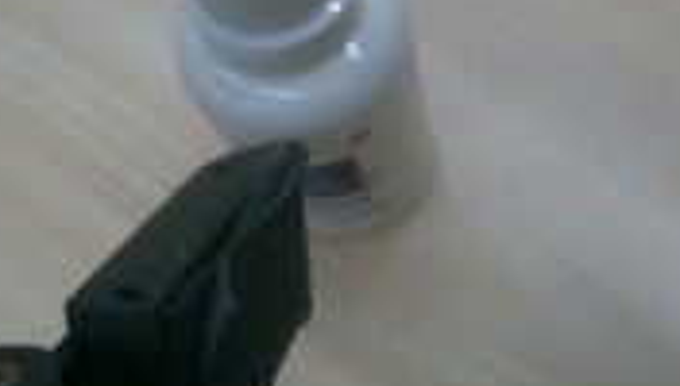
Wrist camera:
depth of the spot at pixel column 214, row 140
[A] 262 mm [B] 421 mm [C] 163 mm [D] 676 mm
C
Distance of the spot at pixel column 500, row 148 from camera < 200 mm?
[A] No [B] Yes
B
The spot at pixel column 160, row 13 and the spot at pixel column 585, row 245: which of them is farther from the lens?
[A] the spot at pixel column 160, row 13 [B] the spot at pixel column 585, row 245
A
How much distance separates the camera from the spot at pixel column 137, row 137?
[A] 166 mm [B] 264 mm [C] 419 mm
A
How distant is the spot at pixel column 500, row 148 from the spot at pixel column 28, row 218?
[A] 43 mm [B] 86 mm
B
Could you estimate how far the spot at pixel column 28, row 218 is from the camera?
[A] 80 mm [B] 165 mm
B
